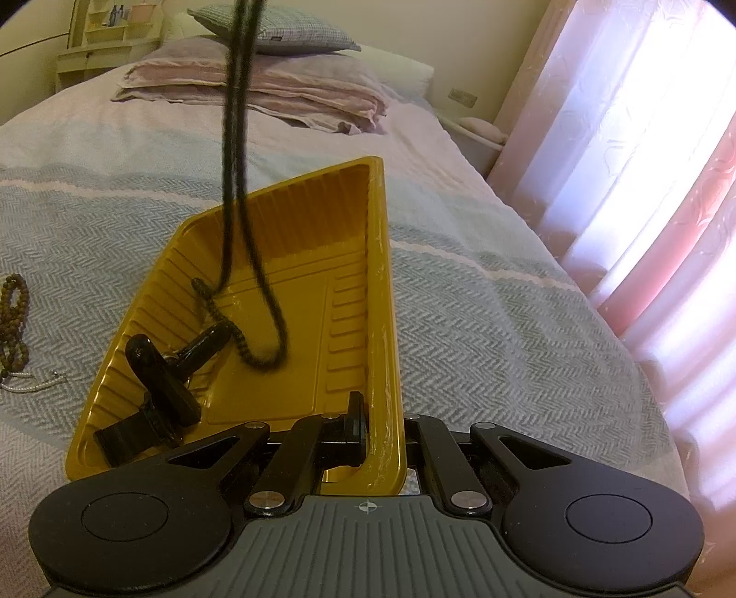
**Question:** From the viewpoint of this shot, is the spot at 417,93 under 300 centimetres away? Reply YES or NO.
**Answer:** YES

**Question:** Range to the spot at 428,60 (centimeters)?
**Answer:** 155.6

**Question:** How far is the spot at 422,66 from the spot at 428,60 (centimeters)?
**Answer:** 12.4

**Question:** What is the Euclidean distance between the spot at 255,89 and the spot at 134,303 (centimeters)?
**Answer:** 75.0

